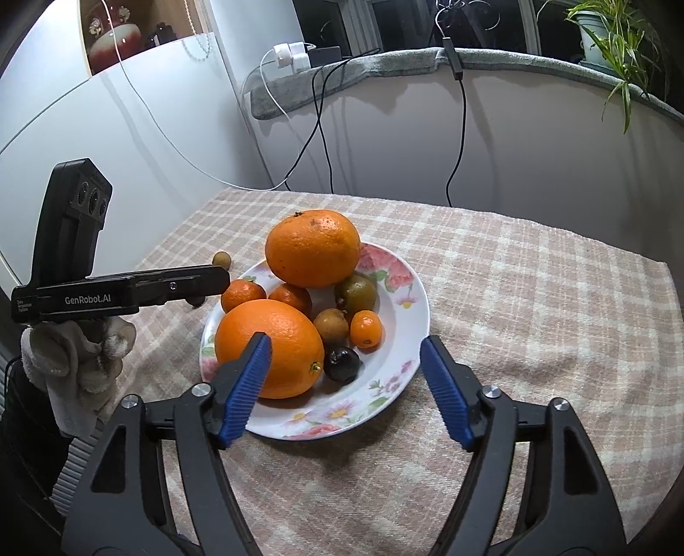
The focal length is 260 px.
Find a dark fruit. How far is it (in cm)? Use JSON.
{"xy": [340, 363], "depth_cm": 16.3}
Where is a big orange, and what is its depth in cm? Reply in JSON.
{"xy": [314, 248], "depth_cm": 17.5}
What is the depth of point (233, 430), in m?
0.07
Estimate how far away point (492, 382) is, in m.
0.15
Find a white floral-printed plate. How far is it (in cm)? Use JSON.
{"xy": [328, 410], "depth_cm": 14.1}
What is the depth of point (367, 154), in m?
0.47
